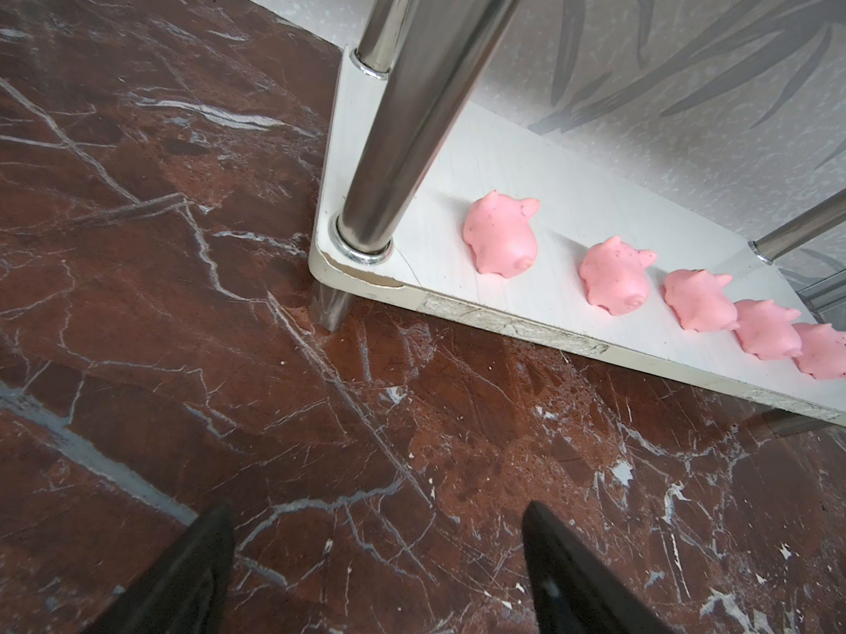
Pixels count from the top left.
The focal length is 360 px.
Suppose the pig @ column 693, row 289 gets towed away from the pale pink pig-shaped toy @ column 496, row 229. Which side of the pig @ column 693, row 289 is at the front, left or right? right
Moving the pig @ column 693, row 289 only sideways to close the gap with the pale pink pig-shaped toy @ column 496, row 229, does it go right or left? left
